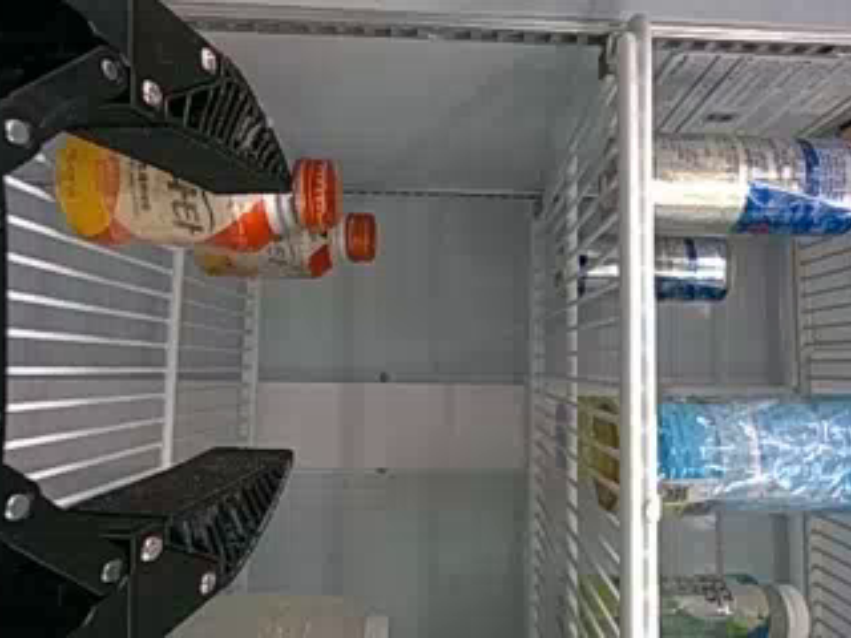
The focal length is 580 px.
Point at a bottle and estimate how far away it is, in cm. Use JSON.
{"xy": [788, 453], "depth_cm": 29.5}
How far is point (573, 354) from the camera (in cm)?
40.7
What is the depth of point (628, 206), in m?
0.252
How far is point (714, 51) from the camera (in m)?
0.315
